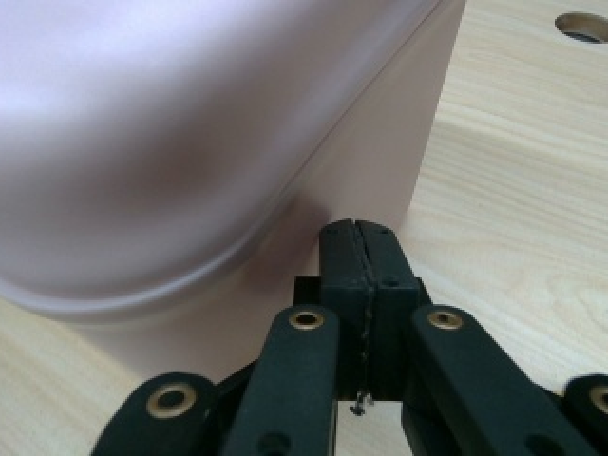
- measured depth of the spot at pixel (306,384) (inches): 2.2
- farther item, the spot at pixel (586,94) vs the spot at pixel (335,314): spot at pixel (586,94)
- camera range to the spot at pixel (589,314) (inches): 7.2
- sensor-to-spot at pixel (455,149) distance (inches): 9.8
